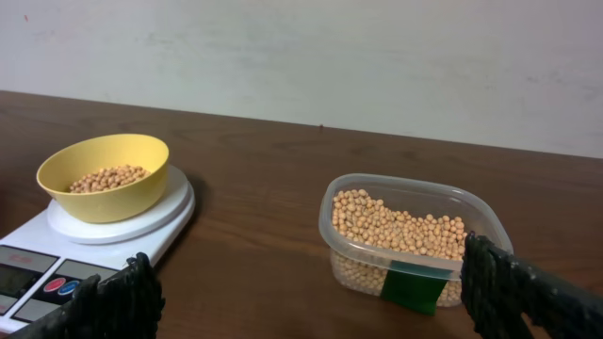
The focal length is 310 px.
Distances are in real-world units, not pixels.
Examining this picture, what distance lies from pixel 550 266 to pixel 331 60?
1.412 ft

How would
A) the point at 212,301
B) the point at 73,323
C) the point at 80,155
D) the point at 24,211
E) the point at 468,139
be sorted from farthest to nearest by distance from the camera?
the point at 468,139, the point at 24,211, the point at 80,155, the point at 212,301, the point at 73,323

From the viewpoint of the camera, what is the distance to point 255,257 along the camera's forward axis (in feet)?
1.05

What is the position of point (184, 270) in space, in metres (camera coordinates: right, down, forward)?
(-0.113, 0.101, 0.301)

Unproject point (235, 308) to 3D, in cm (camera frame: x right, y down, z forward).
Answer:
(-5.6, 12.4, 27.0)

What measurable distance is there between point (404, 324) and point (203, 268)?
194mm

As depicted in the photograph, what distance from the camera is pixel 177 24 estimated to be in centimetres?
56.9

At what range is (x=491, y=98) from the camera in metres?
0.53

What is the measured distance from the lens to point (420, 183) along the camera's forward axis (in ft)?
1.05

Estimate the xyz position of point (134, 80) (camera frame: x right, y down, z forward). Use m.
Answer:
(-0.347, -0.185, 0.642)

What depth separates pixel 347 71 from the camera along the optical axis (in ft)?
1.82

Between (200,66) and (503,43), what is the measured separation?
0.54m

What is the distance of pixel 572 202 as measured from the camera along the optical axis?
43.2 centimetres

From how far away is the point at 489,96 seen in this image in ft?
1.74

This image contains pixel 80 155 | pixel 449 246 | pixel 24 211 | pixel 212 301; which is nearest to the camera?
pixel 212 301

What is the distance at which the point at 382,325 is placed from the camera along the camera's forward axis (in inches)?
10.34

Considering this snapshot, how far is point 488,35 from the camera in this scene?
0.49 meters

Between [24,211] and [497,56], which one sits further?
[497,56]

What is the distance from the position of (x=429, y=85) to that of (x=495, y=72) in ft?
0.34

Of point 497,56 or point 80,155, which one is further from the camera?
point 497,56

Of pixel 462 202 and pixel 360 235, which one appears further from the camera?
pixel 462 202

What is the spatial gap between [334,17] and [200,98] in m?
0.31

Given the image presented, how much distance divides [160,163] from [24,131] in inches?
15.56
